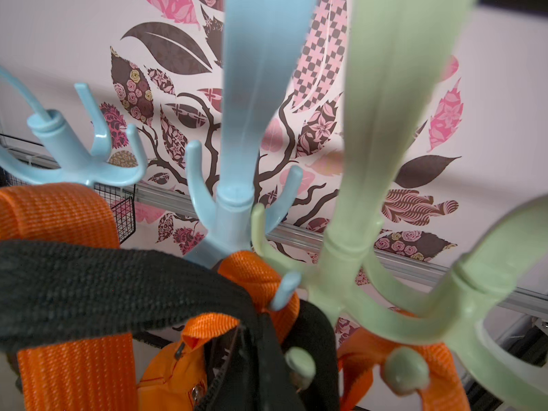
The spot at x=496, y=136 is more remote from the camera than the spot at x=250, y=358 by 31.5 cm.
The distance from the camera to the spot at x=242, y=314 is 8.2 cm.
In camera coordinates, the spot at x=53, y=22 has a depth of 37.0 cm.
The camera sees the spot at x=120, y=16 at a depth of 35.9 cm.
Taking depth into account, the spot at x=250, y=358 and the spot at x=242, y=314 are 1.4 cm apart.
From the viewpoint of this photo, the spot at x=494, y=42 is 33.5 cm away.
As far as I can tell, the spot at x=8, y=60 is 40.3 cm from the camera.
The segment joining the spot at x=120, y=16 and the spot at x=496, y=136 has a length of 63.9 cm.
